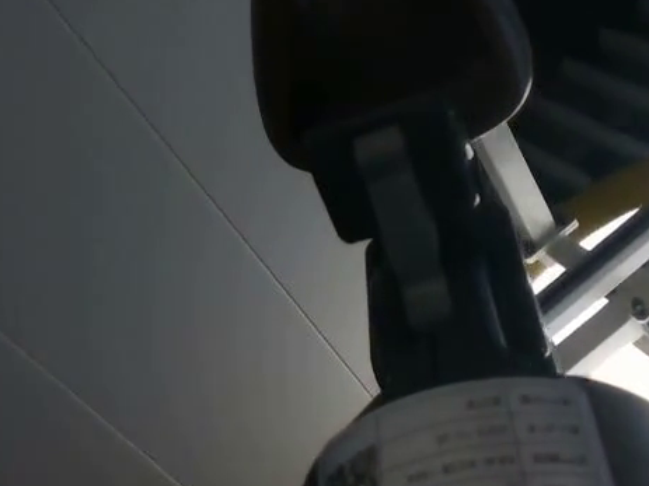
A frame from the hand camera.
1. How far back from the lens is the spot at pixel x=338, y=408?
6.7 feet
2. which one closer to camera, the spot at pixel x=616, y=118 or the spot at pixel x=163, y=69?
the spot at pixel x=163, y=69
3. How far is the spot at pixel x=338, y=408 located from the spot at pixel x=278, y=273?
1.7 feet
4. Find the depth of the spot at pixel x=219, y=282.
5.3 feet
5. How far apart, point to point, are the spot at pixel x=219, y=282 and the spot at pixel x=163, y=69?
1.5 feet
